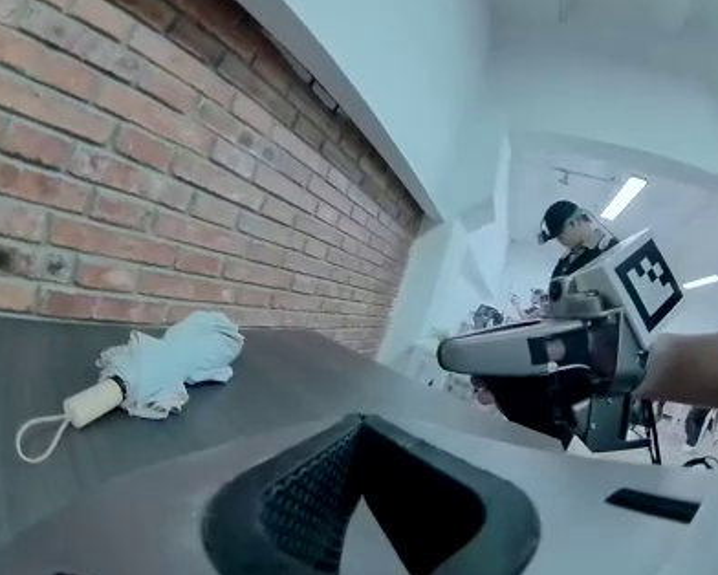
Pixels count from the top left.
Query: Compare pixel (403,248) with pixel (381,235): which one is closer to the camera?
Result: Pixel (381,235), by the look of it.
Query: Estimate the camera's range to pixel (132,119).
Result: About 35.9cm from the camera.
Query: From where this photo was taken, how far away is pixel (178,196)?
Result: Approximately 48.0cm.
